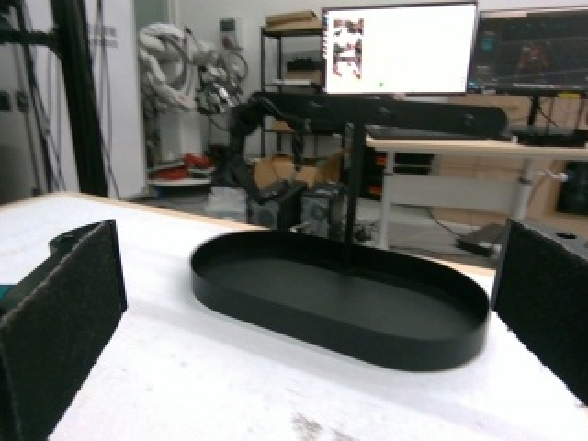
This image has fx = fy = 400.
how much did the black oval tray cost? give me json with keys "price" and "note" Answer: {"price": null, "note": "can't tell the price from a photo"}
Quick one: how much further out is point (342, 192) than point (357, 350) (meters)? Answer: Approximately 1.76 m.
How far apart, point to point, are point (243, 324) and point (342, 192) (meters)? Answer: Approximately 1.76 m.
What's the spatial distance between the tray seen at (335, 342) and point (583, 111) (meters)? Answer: Approximately 2.11 m.
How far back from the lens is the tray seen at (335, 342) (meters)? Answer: Approximately 0.33 m.
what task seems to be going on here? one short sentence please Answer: a gripper seems to be reaching toward a black oval stand on a white table, maybe to handle it or put something on it.
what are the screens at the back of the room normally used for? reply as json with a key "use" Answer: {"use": "showing output from a computer"}
